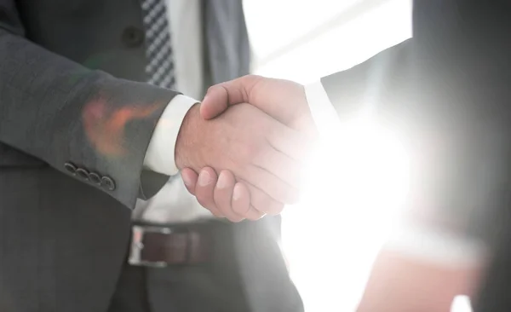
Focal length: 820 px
Operator: What's the distance between the white shirt cuff at <437, 246> and the brown leather belt at <170, 245> (cm)?
Robot: 32.5 cm
Operator: Looking at the picture, what's the actual width of the belt buckle (cm)?
Robot: 4.5 cm
